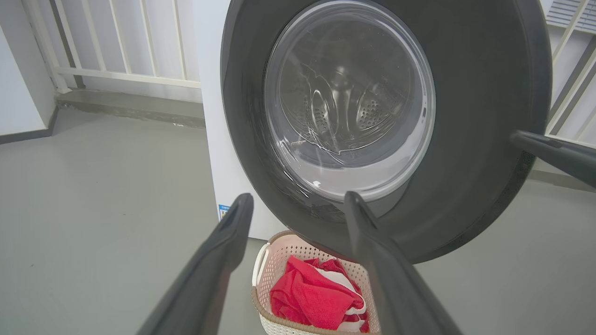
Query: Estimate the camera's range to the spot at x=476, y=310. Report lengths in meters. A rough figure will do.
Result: That's 0.52 m.
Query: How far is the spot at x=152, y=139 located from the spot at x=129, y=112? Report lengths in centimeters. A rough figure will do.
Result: Roughly 27 cm in a straight line.
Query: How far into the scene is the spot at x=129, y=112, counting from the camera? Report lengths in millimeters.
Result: I'd say 1278 mm.
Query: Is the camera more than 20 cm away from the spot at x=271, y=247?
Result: yes
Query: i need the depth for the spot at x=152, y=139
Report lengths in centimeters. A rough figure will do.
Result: Roughly 119 cm.
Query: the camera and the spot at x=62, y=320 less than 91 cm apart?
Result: yes
